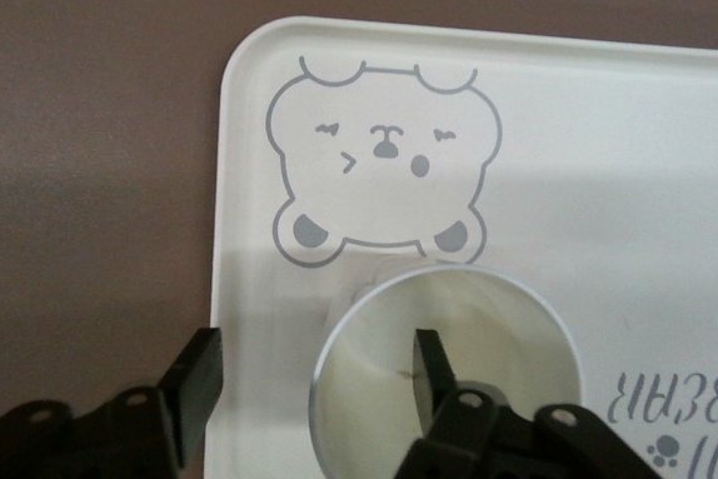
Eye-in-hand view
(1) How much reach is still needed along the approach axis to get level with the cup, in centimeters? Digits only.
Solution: 1.2
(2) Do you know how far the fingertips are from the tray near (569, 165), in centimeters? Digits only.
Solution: 14.4
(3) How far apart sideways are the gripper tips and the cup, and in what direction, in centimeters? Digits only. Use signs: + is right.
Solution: 6.8
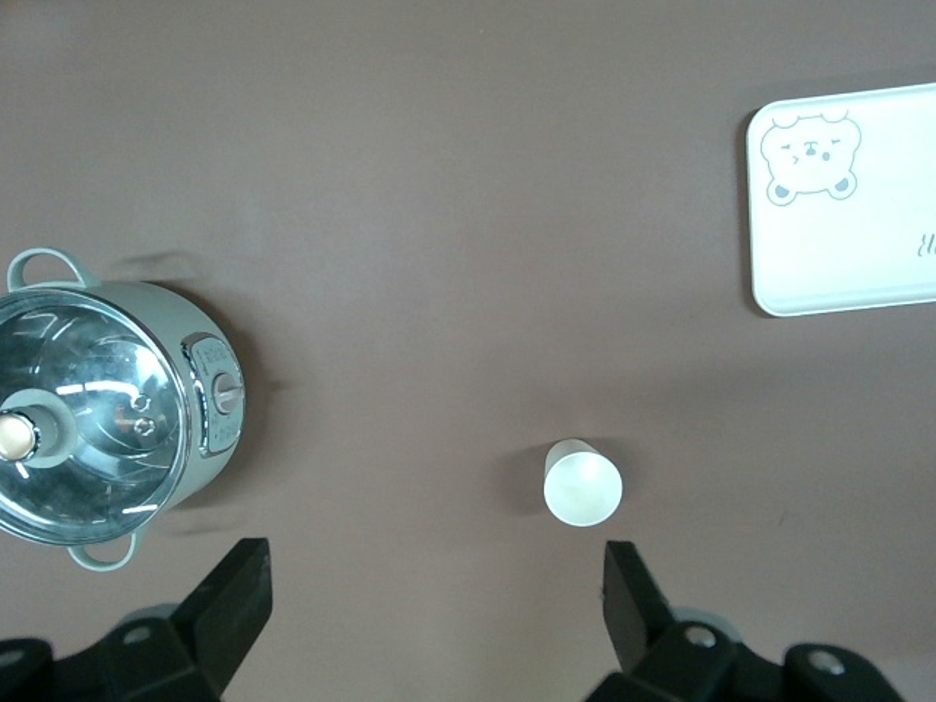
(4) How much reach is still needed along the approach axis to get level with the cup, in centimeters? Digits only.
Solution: 38.5
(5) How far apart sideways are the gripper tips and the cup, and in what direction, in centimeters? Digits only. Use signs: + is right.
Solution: 11.8
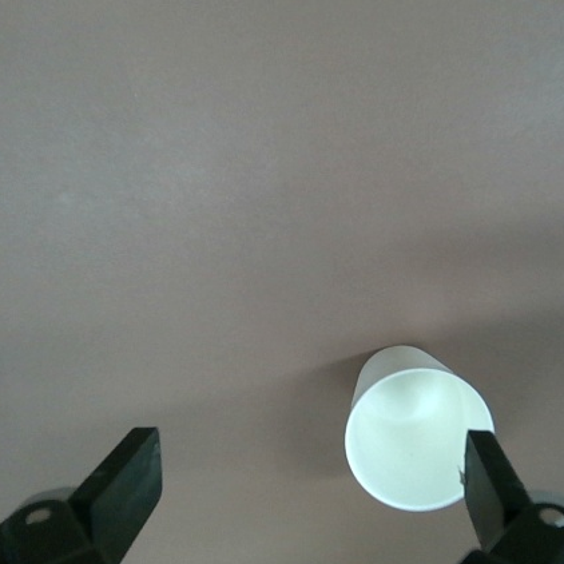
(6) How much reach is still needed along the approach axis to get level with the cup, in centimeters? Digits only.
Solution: 17.9
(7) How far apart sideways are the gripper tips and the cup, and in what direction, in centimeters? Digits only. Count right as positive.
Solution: 5.6
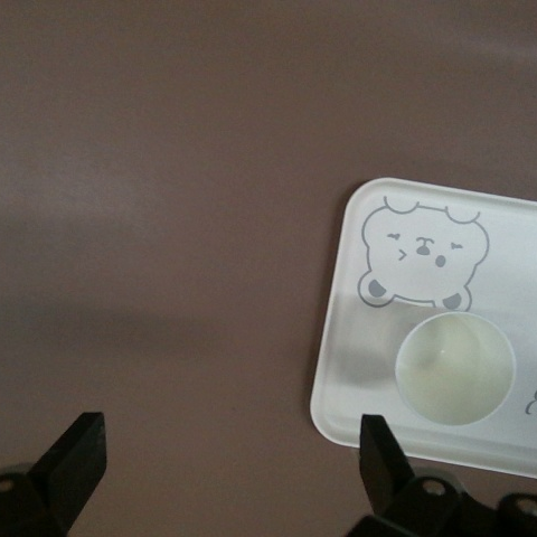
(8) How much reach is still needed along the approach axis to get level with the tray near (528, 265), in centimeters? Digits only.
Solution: 19.1
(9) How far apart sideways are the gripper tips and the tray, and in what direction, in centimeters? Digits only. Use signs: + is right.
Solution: 22.9
